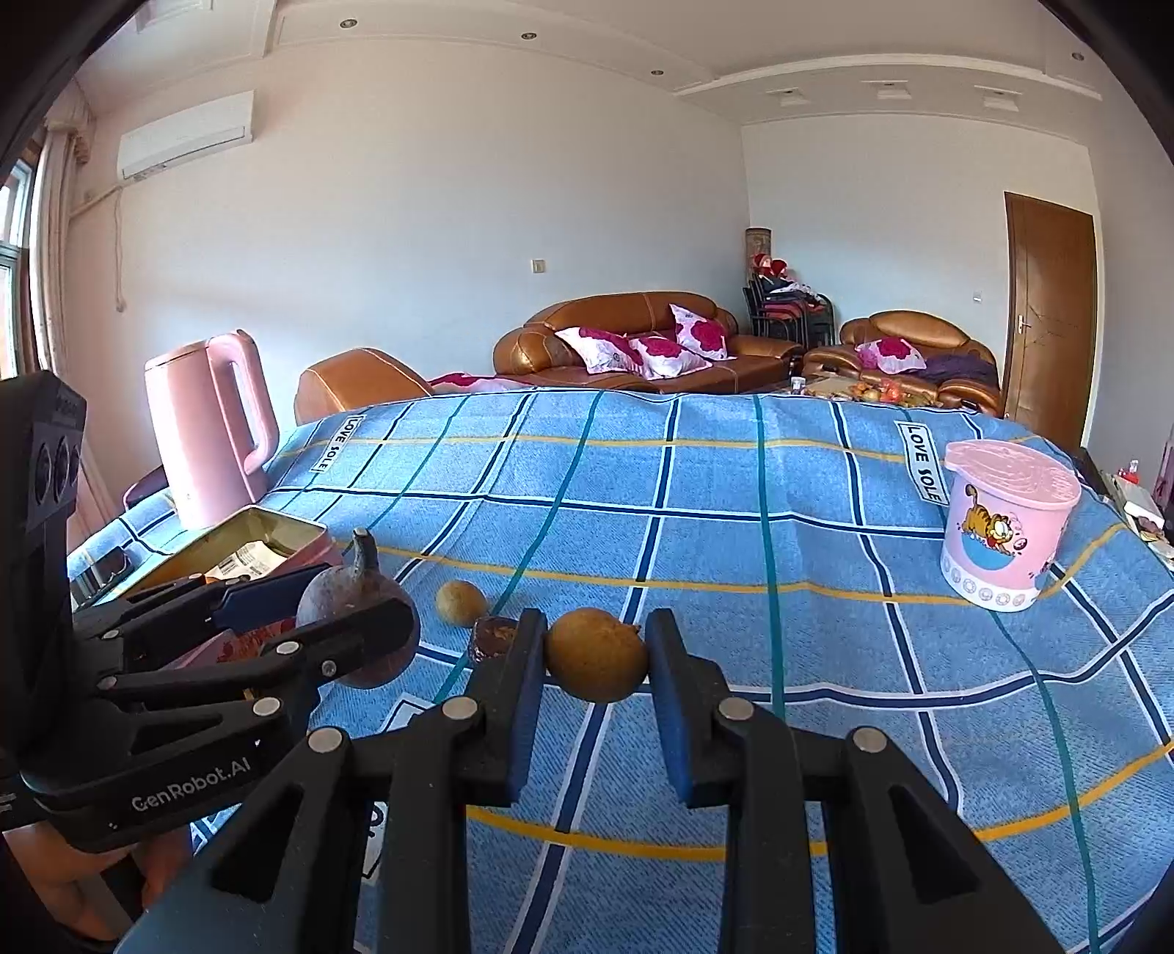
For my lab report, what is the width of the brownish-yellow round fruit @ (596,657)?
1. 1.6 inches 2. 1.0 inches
2
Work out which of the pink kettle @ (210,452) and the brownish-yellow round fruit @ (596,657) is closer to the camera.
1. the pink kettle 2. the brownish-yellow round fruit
2
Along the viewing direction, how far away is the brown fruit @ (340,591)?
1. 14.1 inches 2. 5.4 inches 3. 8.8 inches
2
